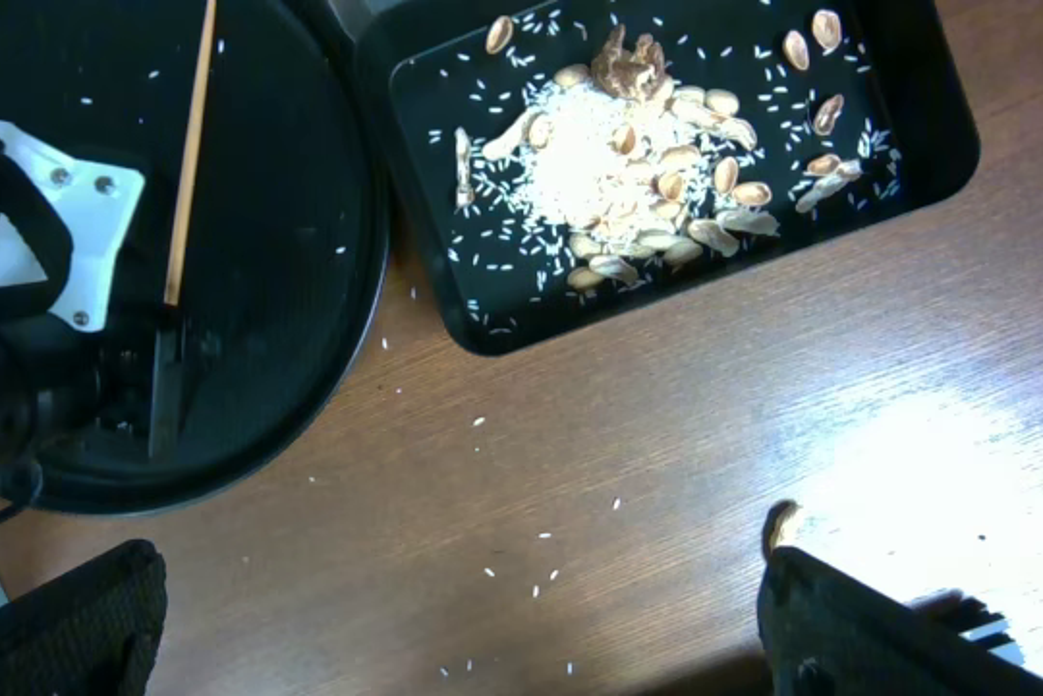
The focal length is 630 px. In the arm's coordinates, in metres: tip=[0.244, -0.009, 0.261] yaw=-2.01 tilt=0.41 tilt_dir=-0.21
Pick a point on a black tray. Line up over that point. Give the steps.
Black tray: pixel (902, 95)
Spot straight below the gripper: (506, 393)
Gap right in the picture ≈ 0.205 m
Gap up in the picture ≈ 0.158 m
Picture right, in the arm's axes = (cos(yaw), sin(yaw)) = (cos(-2.01), sin(-2.01)) = (-0.425, -0.905)
Picture up, in the arm's axes = (-sin(yaw), cos(yaw)) = (0.905, -0.425)
Move = gap right × picture right + gap up × picture up = 0.205 × (-0.425, -0.905) + 0.158 × (0.905, -0.425) = (0.056, -0.253) m
New position = tip + move = (0.244, -0.009) + (0.056, -0.253) = (0.300, -0.262) m
Distance to move = √(0.056² + (-0.253)²) = 0.259 m
Lined up already (within 0.02 m)? 0.259 ≥ 0.02, so no
